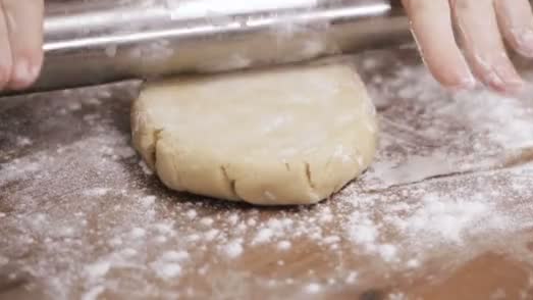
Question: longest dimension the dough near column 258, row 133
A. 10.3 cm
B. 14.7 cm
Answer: A

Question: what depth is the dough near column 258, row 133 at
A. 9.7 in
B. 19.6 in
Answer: B

